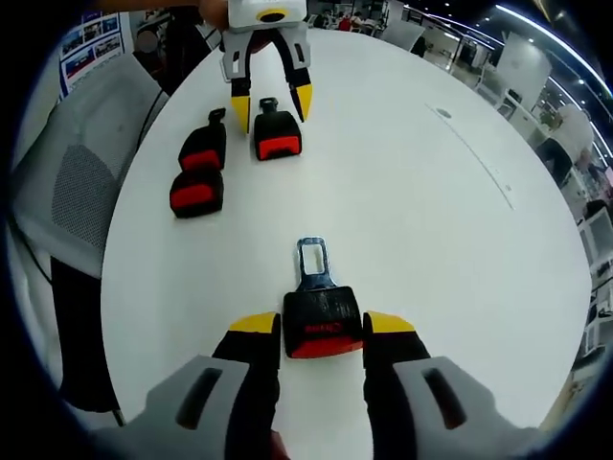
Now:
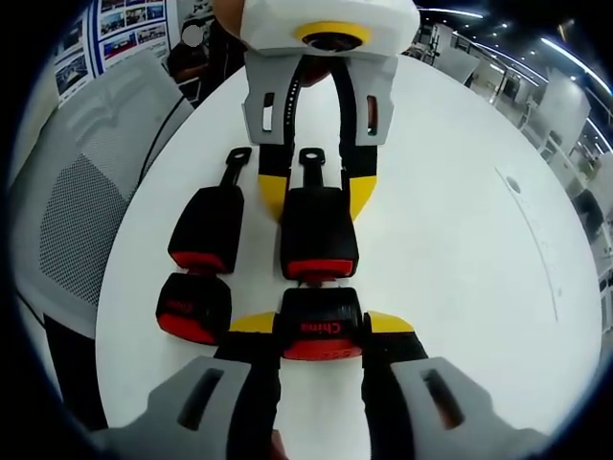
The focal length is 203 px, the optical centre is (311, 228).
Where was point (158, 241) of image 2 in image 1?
[163, 172]
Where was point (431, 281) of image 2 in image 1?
[366, 164]
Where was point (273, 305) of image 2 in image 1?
[253, 183]
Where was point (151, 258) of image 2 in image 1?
[158, 184]
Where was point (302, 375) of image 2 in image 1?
[277, 222]
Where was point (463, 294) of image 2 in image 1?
[396, 174]
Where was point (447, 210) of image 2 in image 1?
[377, 128]
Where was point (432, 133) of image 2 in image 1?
[367, 84]
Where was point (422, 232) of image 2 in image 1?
[356, 139]
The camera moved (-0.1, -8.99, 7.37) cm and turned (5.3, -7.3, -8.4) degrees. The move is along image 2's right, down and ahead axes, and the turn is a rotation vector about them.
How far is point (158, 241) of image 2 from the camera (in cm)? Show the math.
Match in image 1: (163, 172)
Lens distortion: too large to triangulate
Estimated depth ≈ 16.0 cm
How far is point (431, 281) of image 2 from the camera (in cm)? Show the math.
Match in image 1: (366, 164)
Lens distortion: too large to triangulate
Estimated depth ≈ 15.1 cm
